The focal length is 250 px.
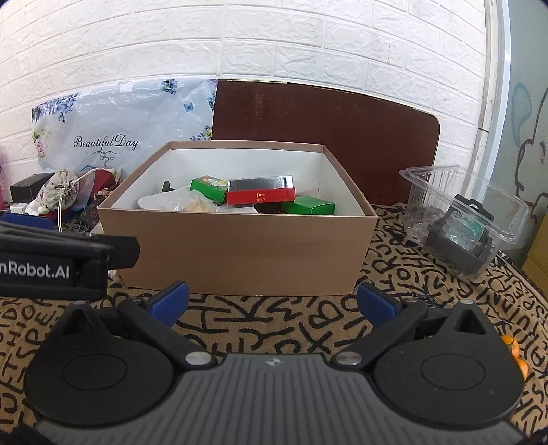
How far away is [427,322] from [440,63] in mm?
651

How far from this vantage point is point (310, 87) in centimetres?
41.9

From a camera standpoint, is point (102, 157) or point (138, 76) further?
point (102, 157)

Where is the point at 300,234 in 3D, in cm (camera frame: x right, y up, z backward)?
(2.4, -1.0, -24.7)

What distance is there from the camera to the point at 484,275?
1.100ft

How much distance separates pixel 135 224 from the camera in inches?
9.16

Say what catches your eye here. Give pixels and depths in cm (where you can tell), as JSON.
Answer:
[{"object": "brown cardboard box", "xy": [240, 253], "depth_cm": 25.8}, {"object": "clear plastic tub", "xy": [462, 209]}]

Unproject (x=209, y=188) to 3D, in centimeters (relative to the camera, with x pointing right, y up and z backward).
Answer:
(-10.3, 5.7, -38.9)

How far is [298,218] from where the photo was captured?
23.7 cm

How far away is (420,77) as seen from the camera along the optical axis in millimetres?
450

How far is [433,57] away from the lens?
0.423 metres

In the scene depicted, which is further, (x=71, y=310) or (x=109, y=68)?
(x=109, y=68)

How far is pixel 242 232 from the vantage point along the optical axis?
24.2 cm

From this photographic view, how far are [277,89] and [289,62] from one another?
0.240ft

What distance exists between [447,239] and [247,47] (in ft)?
1.637

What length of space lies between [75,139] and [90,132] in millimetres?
51

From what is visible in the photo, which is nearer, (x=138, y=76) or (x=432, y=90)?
(x=138, y=76)

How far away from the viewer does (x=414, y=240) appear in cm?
40.4
